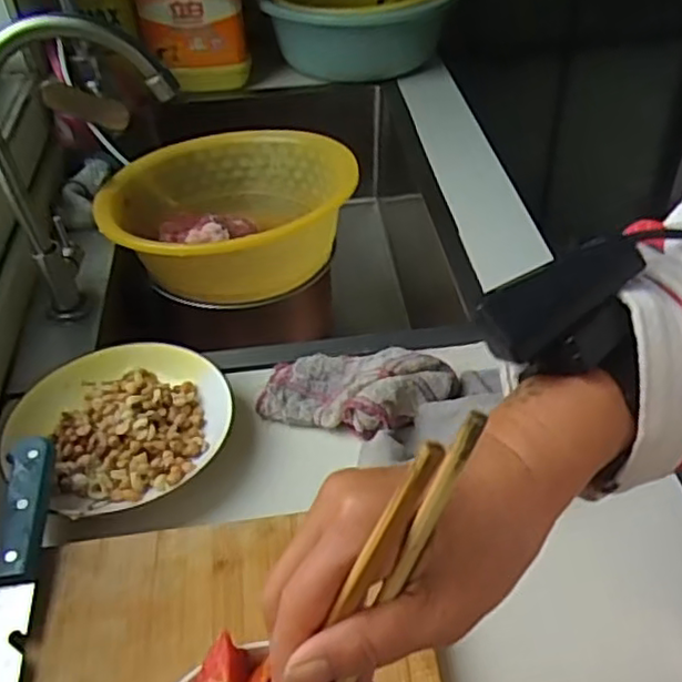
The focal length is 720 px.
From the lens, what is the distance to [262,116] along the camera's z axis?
3.519ft

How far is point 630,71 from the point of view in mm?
1696

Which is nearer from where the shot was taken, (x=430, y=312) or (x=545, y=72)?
(x=430, y=312)

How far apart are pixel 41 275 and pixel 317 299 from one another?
0.35 meters

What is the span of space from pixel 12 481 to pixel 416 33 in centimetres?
79.2

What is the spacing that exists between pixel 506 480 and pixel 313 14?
83.1cm

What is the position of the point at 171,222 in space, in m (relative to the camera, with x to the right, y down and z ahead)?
(-0.202, -0.141, 0.871)

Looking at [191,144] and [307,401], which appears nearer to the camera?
[307,401]

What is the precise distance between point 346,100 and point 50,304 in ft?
1.92

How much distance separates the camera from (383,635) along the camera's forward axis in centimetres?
25.4

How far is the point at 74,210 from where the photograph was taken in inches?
31.63

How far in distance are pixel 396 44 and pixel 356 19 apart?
0.258ft

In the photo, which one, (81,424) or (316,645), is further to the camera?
(81,424)

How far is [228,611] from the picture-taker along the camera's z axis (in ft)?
1.47

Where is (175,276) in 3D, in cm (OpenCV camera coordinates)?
(-17.4, -6.8, 76.8)

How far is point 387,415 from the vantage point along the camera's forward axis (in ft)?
1.83

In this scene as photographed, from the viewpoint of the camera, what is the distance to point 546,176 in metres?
1.83

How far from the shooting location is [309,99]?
107.4cm

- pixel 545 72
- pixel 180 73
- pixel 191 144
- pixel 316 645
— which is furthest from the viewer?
pixel 545 72

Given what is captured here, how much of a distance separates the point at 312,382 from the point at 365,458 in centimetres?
9.1

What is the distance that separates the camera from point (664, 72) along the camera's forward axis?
169.2 cm

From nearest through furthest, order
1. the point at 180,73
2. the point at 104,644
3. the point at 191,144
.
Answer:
the point at 104,644, the point at 191,144, the point at 180,73

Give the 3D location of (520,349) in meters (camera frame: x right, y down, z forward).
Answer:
(0.073, 0.004, 0.290)
